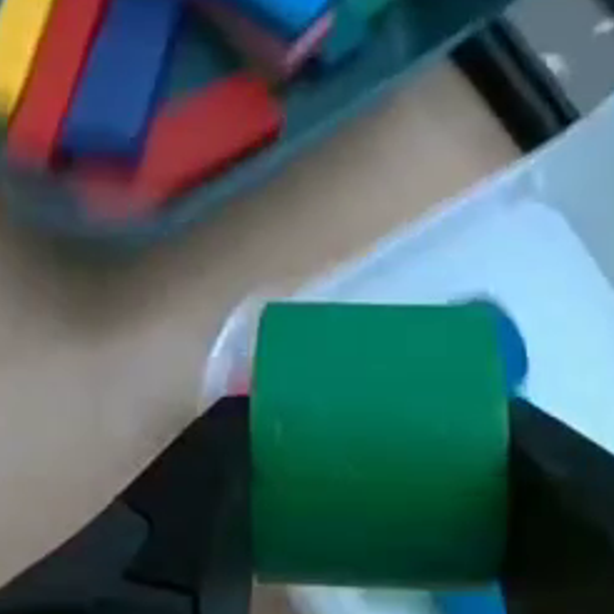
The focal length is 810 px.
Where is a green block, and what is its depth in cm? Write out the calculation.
Position in the image: (378, 408)
Opposite edges: (377, 582), (381, 305)
Size in the image = √((381 - 377)² + (582 - 305)²) = 277 px
True size ≈ 3.2 cm
Depth = focal length × true size / size in the image = 810 × 3.2 / 277 = 9.4 cm
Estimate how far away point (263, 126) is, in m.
0.280
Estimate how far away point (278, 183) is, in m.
0.295
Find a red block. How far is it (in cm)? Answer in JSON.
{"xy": [218, 123], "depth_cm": 27.5}
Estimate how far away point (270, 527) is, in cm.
9.1
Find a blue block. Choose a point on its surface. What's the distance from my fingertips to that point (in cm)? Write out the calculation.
Where the fingertips would meet: at (368, 429), depth ≈ 10.9 cm
Blue block: at (118, 88), depth ≈ 25.5 cm
Forward = object depth - fingertip depth = 25.5 - 10.9 = 14.6 cm
Right of the fingertips ≈ -6.5 cm
Down from the fingertips ≈ -8.3 cm
Total distance = √(forward² + right² + down²) = √(14.6² + (-6.5)² + (-8.3)²) = 18.0 cm
